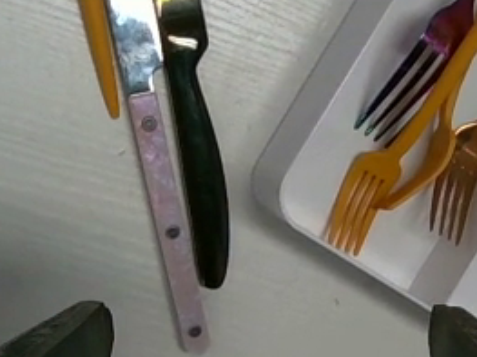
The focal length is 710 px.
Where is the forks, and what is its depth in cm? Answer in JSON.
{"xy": [432, 102], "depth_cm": 30.8}
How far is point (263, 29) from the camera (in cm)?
30.0
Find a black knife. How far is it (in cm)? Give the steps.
Location: (189, 73)
Edge pixels: (162, 44), (208, 35)
Size in the image = √((208 - 162)² + (44 - 35)²) = 47 px
True size ≈ 1.9 cm
Depth = focal length · true size / size in the image = 710 · 1.9 / 47 = 28.7 cm
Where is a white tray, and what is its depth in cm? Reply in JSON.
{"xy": [325, 106], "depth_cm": 28.3}
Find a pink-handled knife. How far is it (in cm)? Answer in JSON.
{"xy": [153, 144], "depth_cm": 28.7}
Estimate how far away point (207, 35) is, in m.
0.291
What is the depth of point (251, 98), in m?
0.304
